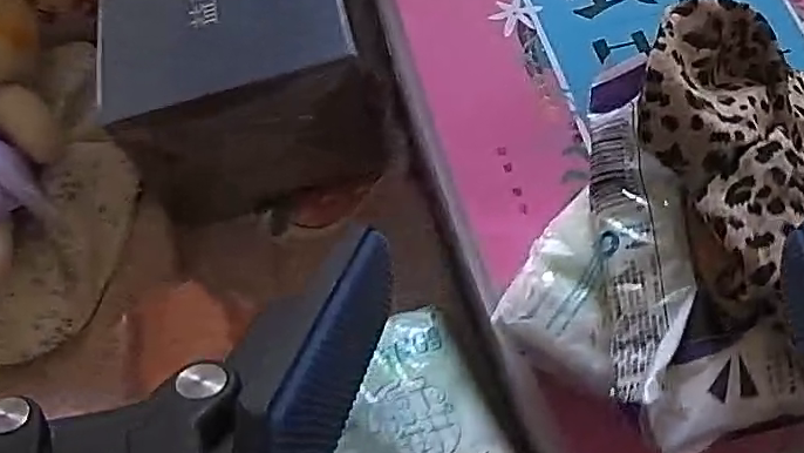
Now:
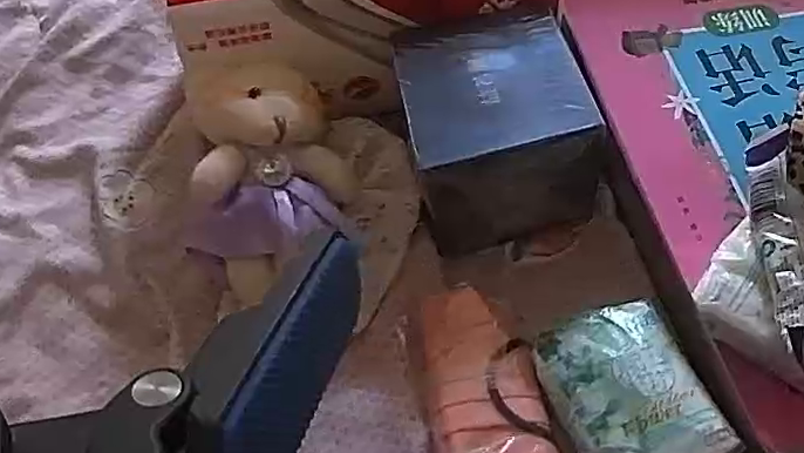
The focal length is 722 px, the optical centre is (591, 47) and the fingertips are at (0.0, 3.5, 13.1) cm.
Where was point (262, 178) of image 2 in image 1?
out of view
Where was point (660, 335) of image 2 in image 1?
[447, 364]
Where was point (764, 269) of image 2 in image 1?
[602, 275]
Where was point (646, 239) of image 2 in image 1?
[444, 214]
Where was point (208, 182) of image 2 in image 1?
out of view
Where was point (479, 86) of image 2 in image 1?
out of view
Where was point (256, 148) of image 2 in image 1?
out of view
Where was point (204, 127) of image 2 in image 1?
out of view
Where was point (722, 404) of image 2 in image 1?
out of view
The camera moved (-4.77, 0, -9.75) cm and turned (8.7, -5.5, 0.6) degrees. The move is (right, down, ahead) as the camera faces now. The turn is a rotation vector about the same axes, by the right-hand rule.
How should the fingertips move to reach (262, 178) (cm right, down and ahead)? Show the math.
Same point in image 1: out of view, so can't triangulate
Depth ≈ 25.3 cm
Right of the camera ≈ -12.6 cm
Down from the camera ≈ 5.0 cm
Offset = (right, down, depth) − fingertips = (-12.6, 5.0, 25.3) − (0.0, 3.5, 13.1) = (-12.6, 1.5, 12.2) cm
Between the fingers? no
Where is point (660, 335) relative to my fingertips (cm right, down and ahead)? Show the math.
Same point in image 1: (447, 364)
Lens distortion: large, but it has little effect on this depth
Without the rotation = (447, 364) rotated by (-8.7, 5.5, -0.6) degrees = (513, 500)
Shift in y = 500 − 335 = 165 px
Pixels from centre = 500 − 47 = 453 px
Depth = (focal length × move down − pixels from centre × move ahead) ÷ shift = (722 × 0 − 453 × (-9.75)) ÷ 165 = (0 − (-4416.75)) ÷ 165 = 4416.75 ÷ 165 = 26.8 cm
Right of the camera ≈ 2.7 cm
Down from the camera ≈ 11.3 cm
Offset = (right, down, depth) − fingertips = (2.7, 11.3, 26.8) − (0.0, 3.5, 13.1) = (2.7, 7.8, 13.7) cm
Between the fingers? no
